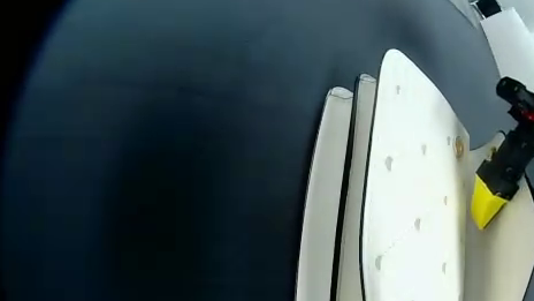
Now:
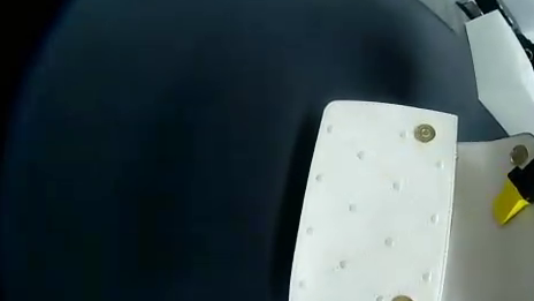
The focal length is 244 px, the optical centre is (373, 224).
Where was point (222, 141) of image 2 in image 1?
[244, 106]
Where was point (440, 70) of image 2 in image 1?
[473, 64]
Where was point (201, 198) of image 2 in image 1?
[207, 196]
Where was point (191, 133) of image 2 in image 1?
[195, 92]
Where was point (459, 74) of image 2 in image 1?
[487, 70]
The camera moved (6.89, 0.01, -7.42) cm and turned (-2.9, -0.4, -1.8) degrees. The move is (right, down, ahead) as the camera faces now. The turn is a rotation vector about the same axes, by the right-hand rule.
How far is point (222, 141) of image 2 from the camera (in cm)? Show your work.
Match in image 1: (244, 106)
Lens distortion: too large to triangulate
Depth by eye ≈ 19.0 cm
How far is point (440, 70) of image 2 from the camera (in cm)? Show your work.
Match in image 1: (473, 64)
Lens distortion: too large to triangulate
Depth by eye ≈ 43.4 cm
